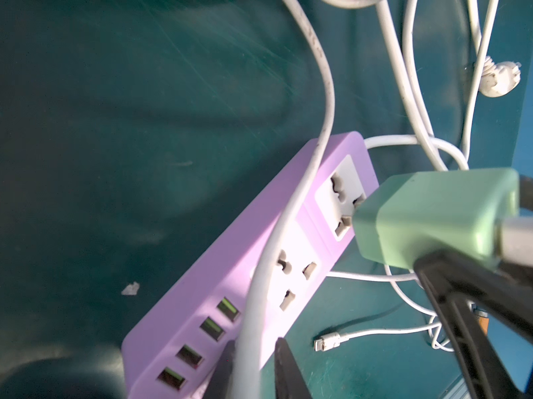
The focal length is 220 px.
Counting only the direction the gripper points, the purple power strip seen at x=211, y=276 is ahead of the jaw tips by 1.4 cm.
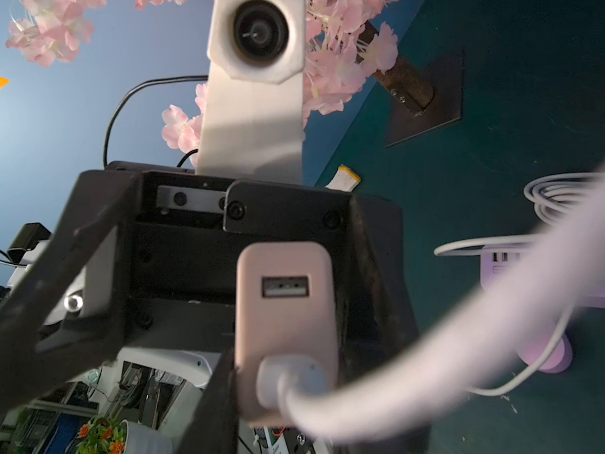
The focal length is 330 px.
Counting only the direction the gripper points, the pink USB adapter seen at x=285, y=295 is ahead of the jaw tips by 0.5 cm.
